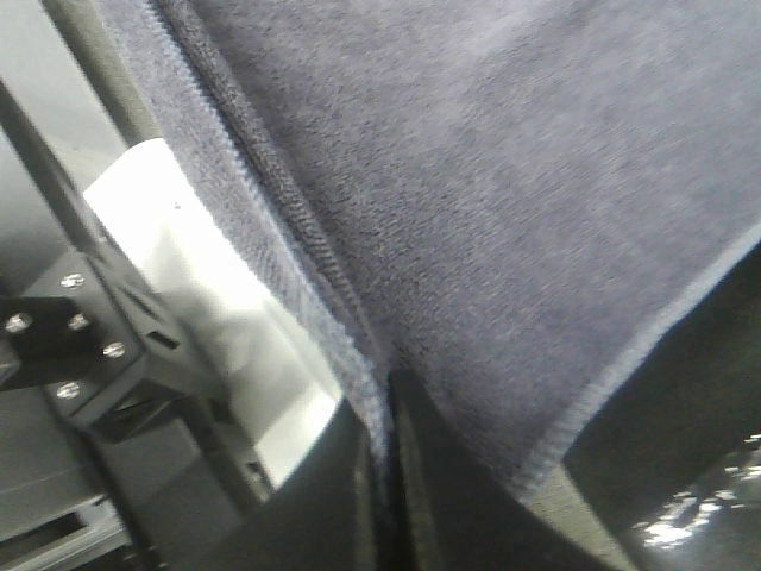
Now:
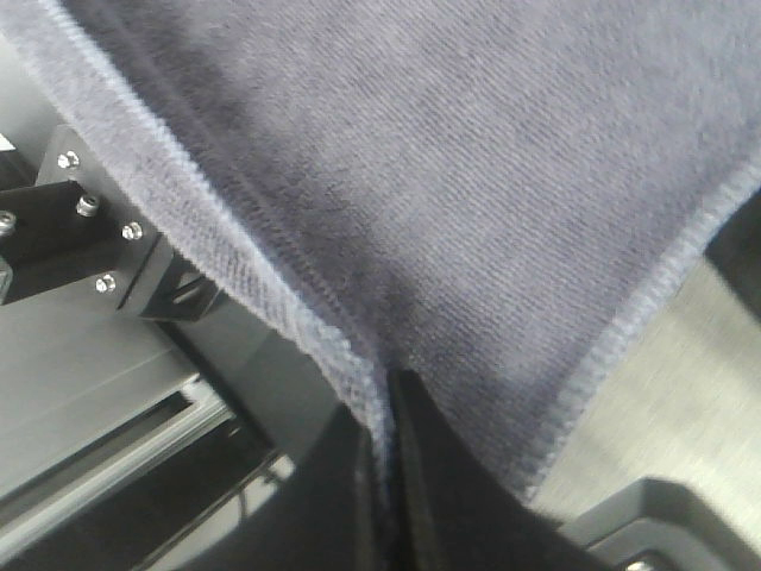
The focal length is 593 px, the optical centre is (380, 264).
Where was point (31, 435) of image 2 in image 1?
out of view
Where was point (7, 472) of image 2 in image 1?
out of view
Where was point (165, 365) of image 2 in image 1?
[71, 482]
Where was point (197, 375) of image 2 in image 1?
[101, 496]
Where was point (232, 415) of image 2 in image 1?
[128, 541]
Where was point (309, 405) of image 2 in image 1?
[213, 536]
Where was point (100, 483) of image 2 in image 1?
out of view
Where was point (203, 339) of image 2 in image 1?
[119, 461]
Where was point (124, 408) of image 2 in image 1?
[31, 517]
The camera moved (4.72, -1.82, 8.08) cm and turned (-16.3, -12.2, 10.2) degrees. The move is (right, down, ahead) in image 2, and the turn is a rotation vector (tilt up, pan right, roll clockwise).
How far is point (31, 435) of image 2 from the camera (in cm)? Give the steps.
Same point in image 1: out of view, so can't triangulate
Estimated depth ≈ 32.8 cm
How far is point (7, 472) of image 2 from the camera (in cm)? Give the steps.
Same point in image 1: out of view, so can't triangulate
Estimated depth ≈ 31.1 cm
